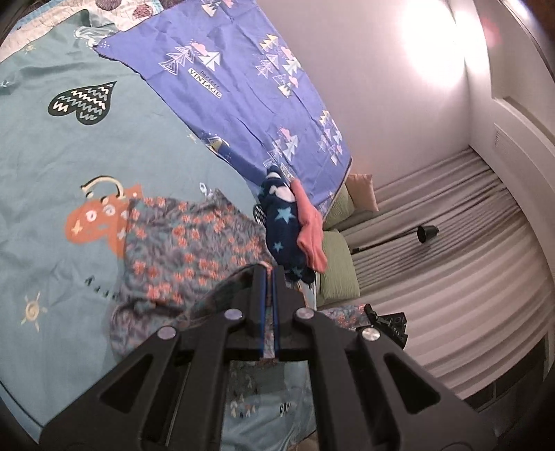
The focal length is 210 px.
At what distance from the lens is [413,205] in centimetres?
164.9

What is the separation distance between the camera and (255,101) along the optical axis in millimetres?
908

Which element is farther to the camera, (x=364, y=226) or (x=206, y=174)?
(x=364, y=226)

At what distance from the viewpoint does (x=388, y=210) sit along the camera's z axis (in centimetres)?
179.3

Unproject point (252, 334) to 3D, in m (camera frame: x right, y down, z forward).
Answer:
(-0.006, 0.045, 0.075)

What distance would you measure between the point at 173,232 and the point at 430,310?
68.91 inches

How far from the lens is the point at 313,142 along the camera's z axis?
1285mm

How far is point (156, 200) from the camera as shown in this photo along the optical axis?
0.325m

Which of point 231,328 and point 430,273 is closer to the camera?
point 231,328

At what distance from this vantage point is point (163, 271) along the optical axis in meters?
0.281

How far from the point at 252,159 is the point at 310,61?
0.852 metres

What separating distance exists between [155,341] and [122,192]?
330 mm

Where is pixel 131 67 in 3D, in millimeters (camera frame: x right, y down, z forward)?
(-397, -445, 402)

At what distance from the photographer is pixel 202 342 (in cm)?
6.4

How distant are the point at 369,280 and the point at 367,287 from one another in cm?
5.8

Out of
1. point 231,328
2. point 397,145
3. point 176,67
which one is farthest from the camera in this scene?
point 397,145

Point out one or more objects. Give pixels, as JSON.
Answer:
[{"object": "teal bed sheet", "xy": [69, 167]}]

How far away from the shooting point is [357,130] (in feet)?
4.863
